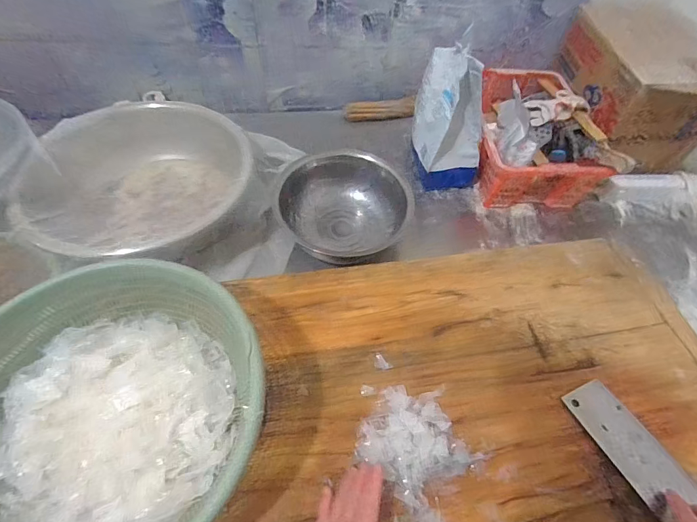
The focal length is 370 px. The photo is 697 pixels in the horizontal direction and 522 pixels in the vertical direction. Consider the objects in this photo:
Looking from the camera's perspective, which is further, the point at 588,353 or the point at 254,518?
the point at 588,353

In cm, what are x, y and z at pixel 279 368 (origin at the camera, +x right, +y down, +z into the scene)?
(-9.6, 15.2, 51.7)

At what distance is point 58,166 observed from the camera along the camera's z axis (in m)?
0.645

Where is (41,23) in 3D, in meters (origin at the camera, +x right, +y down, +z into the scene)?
(-0.641, -0.496, 0.769)

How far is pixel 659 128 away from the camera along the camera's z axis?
2.468ft

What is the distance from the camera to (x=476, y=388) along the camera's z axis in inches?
20.35

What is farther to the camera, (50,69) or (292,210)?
(50,69)

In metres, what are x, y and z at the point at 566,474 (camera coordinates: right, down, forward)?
(0.272, 0.267, 0.460)

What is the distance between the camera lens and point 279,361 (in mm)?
522

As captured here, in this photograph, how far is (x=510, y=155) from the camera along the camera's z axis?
714 millimetres

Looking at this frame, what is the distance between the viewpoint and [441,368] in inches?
20.97

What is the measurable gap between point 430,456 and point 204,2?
92.9 cm

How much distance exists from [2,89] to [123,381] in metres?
0.843

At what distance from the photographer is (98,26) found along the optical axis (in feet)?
2.577

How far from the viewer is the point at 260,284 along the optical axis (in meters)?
0.580

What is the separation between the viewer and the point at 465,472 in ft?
1.501

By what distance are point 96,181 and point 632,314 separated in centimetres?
97.1

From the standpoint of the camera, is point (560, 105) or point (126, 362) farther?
point (560, 105)

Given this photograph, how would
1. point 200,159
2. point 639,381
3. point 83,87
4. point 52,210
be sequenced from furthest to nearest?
1. point 83,87
2. point 200,159
3. point 52,210
4. point 639,381

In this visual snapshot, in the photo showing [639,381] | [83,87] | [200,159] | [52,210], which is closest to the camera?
[639,381]

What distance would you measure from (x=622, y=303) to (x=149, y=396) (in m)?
0.708

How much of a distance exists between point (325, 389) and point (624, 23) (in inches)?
39.64

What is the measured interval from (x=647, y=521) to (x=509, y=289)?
1.065 feet
